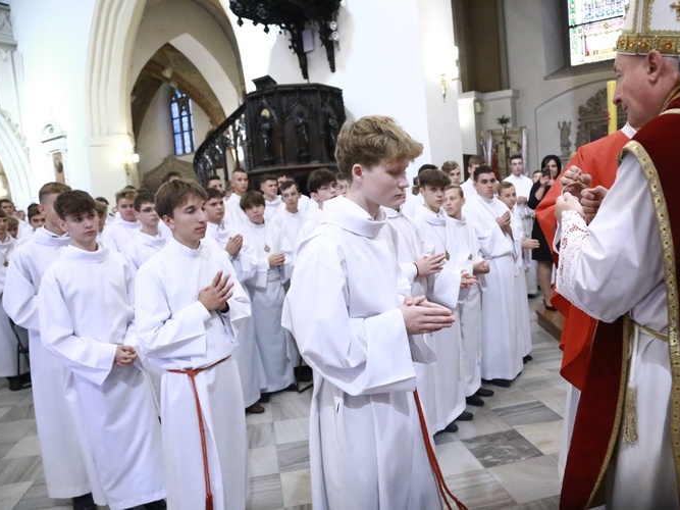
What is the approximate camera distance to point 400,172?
74.0 inches

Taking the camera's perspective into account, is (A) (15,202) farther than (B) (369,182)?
Yes

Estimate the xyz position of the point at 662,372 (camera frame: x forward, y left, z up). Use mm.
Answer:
(1512, -919, -336)

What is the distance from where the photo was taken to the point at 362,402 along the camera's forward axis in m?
1.83

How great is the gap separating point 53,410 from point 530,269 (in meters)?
6.80

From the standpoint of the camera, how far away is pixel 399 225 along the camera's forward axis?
3.28 metres

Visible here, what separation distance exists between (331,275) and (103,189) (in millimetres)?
14009

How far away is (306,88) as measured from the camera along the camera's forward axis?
8038 mm

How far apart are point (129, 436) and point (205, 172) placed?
7239 millimetres

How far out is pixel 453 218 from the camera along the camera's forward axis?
4.49 metres

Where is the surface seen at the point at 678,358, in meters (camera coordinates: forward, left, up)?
(1.41, -0.90, -0.28)

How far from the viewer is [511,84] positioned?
49.3 feet

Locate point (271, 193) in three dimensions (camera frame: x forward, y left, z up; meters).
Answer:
(6.52, 0.82, 0.75)

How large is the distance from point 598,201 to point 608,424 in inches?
28.3

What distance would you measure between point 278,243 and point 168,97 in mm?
21309

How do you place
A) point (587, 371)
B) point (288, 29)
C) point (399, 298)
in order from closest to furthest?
point (587, 371), point (399, 298), point (288, 29)

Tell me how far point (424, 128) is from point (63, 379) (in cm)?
624

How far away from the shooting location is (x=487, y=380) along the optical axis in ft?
16.2

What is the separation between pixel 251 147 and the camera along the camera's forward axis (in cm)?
837

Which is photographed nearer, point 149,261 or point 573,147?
point 149,261

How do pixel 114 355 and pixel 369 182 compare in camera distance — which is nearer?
pixel 369 182

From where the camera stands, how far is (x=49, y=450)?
11.3 feet

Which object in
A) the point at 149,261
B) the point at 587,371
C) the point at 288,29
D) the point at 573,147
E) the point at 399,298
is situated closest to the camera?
the point at 587,371
